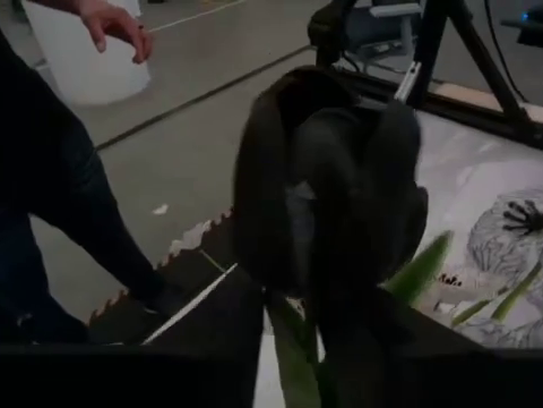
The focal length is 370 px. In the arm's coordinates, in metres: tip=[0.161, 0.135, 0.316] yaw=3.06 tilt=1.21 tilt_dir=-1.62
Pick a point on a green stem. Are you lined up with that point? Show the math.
Green stem: pixel (289, 339)
Going straight down, the gripper lands at: (291, 268)
Offset right in the picture ≈ -0.003 m
Offset up in the picture ≈ -0.017 m
Picture right, in the arm's axes = (cos(yaw), sin(yaw)) = (cos(3.06), sin(3.06)) = (-0.997, 0.082)
Picture up, in the arm's axes = (-sin(yaw), cos(yaw)) = (-0.082, -0.997)
Move = offset right × picture right + offset up × picture up = -0.003 × (-0.997, 0.082) + (-0.017) × (-0.082, -0.997) = (0.004, 0.017) m
Target = tip + move = (0.161, 0.135) + (0.004, 0.017) = (0.165, 0.152) m
Distance to move = √(0.004² + 0.017²) = 0.017 m
Lined up (within 0.02 m)? 0.017 < 0.02, so yes
